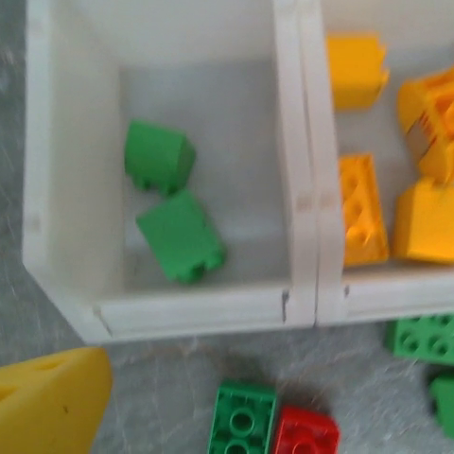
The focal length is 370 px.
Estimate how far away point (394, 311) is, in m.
0.19
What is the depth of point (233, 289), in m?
0.19
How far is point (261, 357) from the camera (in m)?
0.22
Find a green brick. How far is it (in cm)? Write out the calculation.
Position in the image: (240, 421)
Edges: (214, 415), (272, 425)
Size in pixels = √((272 - 214)² + (425 - 415)²) = 59 px
Real size ≈ 3.1 cm
Depth = focal length · real size / size in pixels = 370 · 3.1 / 59 = 19.4 cm
